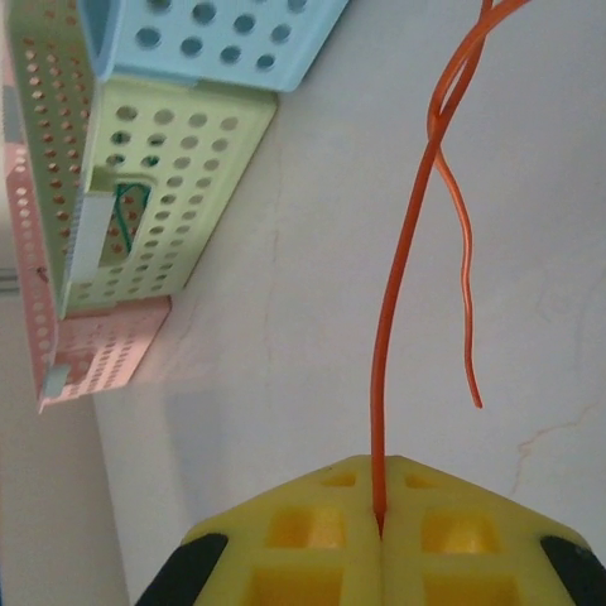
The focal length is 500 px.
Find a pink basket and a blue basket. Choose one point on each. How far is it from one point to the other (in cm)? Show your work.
Pink basket: at (99, 347), depth: about 40.2 cm
Blue basket: at (250, 43), depth: about 19.1 cm
Offset in the image plane: about 22.4 cm
Depth offset = 40.2 - 19.1 = 21.1 cm
Total distance = sqrt(offset in the image plane^2 + depth offset^2) = sqrt(22.4^2 + 21.1^2) = 30.8 cm
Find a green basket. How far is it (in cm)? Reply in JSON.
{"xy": [169, 150], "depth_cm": 23.3}
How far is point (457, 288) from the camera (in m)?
0.167
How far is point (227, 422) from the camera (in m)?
0.331
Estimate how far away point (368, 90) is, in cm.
19.3
